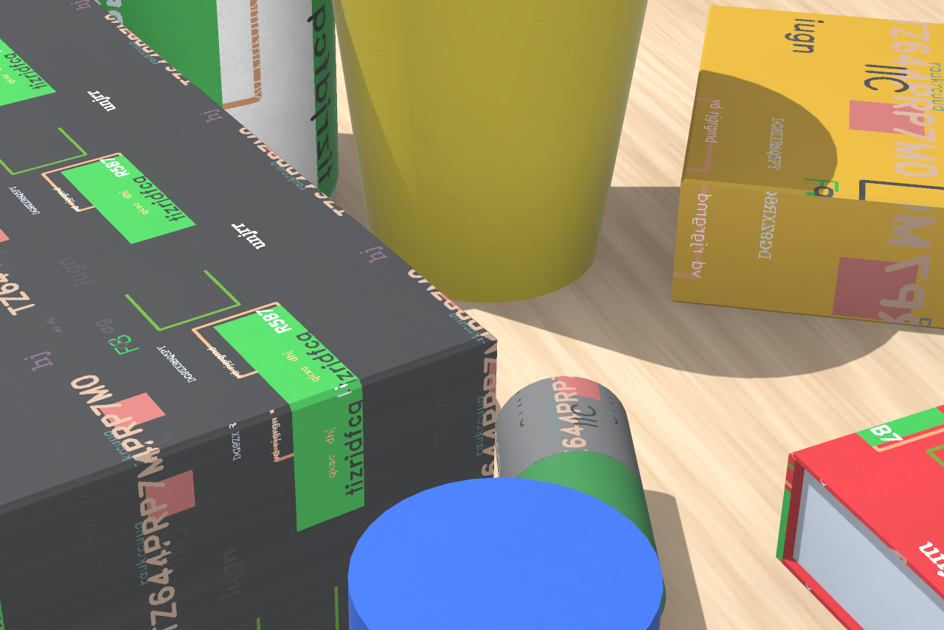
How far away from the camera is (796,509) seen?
0.360 meters

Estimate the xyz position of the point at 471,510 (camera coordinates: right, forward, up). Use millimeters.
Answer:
(0, 196, -19)

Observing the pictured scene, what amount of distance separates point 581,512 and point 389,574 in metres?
0.021

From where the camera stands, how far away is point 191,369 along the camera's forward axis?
27.3 centimetres

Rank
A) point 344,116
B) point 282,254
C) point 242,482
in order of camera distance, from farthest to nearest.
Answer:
point 344,116 > point 282,254 > point 242,482

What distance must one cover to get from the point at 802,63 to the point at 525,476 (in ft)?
0.550

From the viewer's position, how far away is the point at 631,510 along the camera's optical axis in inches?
13.45

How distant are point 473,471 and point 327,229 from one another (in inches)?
1.77

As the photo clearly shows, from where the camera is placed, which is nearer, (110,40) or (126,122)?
(126,122)

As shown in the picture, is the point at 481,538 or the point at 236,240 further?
the point at 236,240

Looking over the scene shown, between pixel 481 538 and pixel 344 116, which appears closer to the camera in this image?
pixel 481 538

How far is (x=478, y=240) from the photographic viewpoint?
429 mm

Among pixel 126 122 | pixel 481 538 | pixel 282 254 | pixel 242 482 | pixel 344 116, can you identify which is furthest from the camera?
pixel 344 116

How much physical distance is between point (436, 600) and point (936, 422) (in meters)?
0.198

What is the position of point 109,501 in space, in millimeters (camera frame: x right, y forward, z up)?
(-47, 255, -24)

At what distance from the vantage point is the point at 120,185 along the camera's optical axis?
316 millimetres

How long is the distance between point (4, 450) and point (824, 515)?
0.158m

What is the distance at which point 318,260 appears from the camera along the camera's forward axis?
11.71 inches

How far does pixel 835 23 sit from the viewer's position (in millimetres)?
493

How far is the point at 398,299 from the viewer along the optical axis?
289mm

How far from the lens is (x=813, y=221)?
1.392 ft

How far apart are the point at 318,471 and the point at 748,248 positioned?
0.180 metres

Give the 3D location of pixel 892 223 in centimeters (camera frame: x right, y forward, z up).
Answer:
(9.0, 42.1, 2.0)
